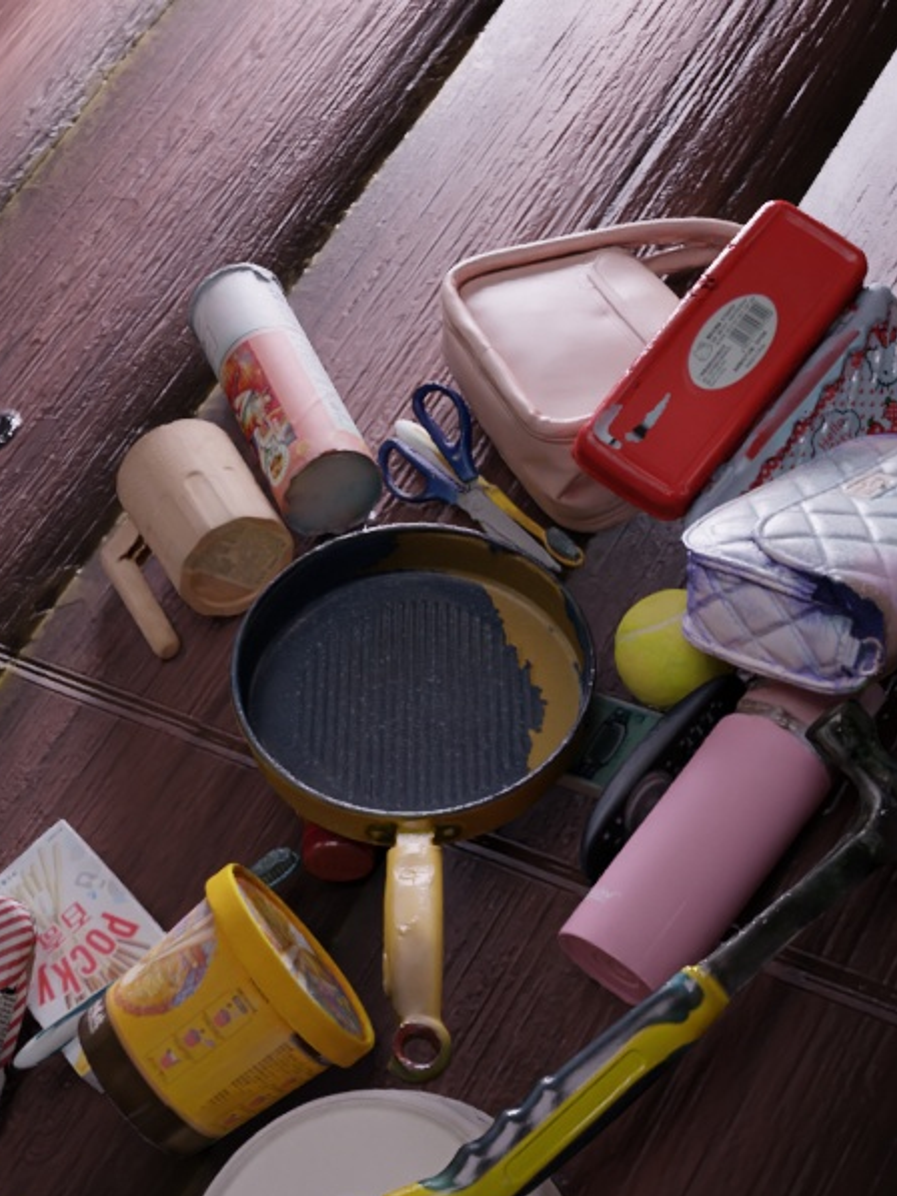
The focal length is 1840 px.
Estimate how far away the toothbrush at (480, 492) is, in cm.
114.1
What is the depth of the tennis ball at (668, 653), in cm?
99.1
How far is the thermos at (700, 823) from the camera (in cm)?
91.2
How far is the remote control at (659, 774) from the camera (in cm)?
95.9
